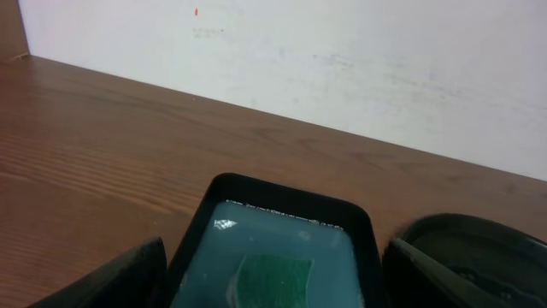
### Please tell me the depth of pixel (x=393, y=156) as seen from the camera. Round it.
58 cm.

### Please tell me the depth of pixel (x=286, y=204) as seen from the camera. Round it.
33 cm.

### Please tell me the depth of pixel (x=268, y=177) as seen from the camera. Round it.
41 cm.

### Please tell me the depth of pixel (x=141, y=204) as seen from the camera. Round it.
30 cm.

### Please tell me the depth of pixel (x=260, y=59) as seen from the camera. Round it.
54 cm.

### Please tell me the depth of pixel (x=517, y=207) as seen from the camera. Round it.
53 cm.

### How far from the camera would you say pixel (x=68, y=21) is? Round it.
51 cm.

